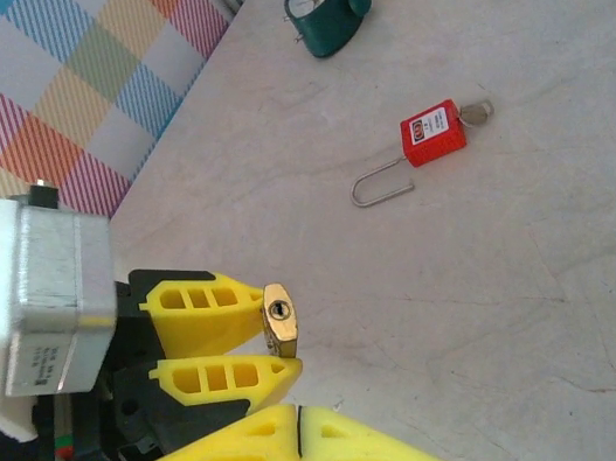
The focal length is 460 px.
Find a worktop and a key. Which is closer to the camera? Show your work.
Worktop: pixel (578, 327), depth ≈ 25.6 cm
Key: pixel (478, 113), depth ≈ 35.4 cm
Comparison: 25.6 < 35.4
Answer: worktop
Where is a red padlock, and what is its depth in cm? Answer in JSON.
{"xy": [434, 134], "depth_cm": 36.0}
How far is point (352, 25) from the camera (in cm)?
52.4
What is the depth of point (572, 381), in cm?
24.6
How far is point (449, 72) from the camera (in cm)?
41.0
